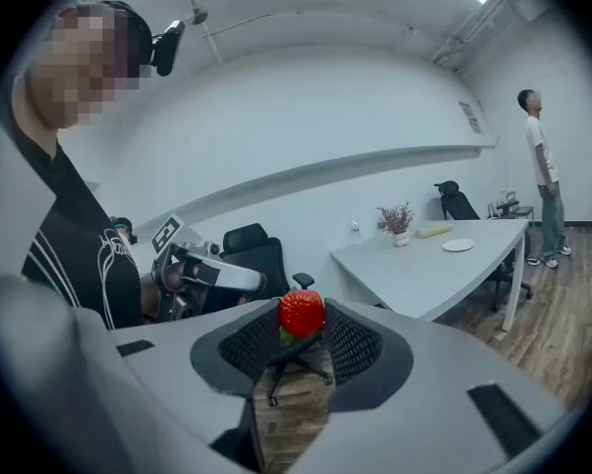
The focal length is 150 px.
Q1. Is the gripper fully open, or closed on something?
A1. Closed on something

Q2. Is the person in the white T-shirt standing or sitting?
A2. The person in the white T-shirt is standing.

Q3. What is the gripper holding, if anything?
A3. The gripper is holding a red strawberry between its two jaws.

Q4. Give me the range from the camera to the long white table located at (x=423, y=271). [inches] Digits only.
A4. 18.9

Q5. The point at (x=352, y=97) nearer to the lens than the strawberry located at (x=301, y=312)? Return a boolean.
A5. false

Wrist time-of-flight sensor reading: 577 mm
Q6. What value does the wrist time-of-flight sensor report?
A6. 577 mm

